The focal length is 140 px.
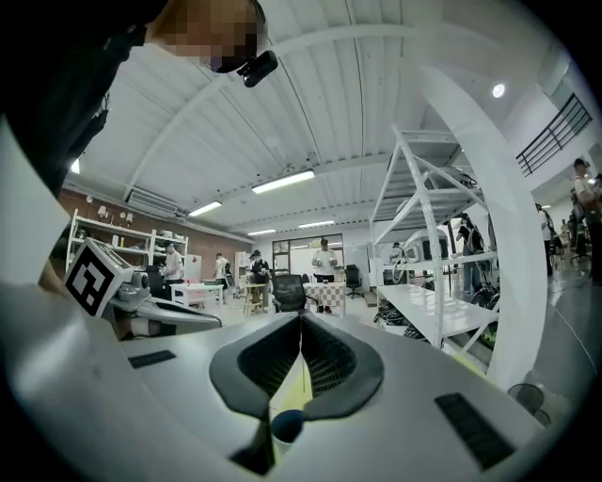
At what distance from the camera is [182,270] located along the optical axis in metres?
2.408

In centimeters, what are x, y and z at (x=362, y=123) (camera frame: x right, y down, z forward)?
(84.5, -163.5, 153.6)

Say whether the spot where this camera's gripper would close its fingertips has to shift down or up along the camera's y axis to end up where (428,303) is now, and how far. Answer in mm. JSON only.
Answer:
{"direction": "down", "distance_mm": 534}

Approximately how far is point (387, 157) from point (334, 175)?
1080 millimetres

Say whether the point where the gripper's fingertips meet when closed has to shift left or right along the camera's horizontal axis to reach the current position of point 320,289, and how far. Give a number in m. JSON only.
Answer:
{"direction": "right", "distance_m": 0.319}

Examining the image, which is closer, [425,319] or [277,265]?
[425,319]

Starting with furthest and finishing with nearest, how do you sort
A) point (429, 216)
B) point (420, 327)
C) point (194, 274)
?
1. point (194, 274)
2. point (420, 327)
3. point (429, 216)

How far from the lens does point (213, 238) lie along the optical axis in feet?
16.184

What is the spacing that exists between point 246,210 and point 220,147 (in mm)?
2479

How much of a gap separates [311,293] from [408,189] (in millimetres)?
2033

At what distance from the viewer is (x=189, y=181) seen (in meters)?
2.481

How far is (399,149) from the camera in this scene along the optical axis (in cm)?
79.7

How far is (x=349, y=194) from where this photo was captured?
3.516 meters

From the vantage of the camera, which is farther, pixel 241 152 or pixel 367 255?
pixel 367 255

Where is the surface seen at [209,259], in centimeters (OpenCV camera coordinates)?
(-335.8, 61.7, 466.5)

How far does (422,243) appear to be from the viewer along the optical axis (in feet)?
2.797

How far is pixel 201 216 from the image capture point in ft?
13.973

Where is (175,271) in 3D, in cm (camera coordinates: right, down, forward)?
(-244.5, 56.7, 221.2)

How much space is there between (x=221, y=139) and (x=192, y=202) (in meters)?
2.554

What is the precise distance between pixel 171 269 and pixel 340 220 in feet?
16.742

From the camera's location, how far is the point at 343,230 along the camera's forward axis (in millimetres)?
5336

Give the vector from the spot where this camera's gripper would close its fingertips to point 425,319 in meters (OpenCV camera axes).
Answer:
(0.916, 0.511, 0.660)

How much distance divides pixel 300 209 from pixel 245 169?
7.366 feet

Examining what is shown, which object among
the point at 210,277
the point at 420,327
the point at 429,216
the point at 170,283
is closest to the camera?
the point at 429,216

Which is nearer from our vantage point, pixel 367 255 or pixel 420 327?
pixel 420 327

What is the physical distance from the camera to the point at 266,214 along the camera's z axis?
15.265 feet

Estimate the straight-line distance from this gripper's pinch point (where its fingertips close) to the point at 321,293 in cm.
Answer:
229.0
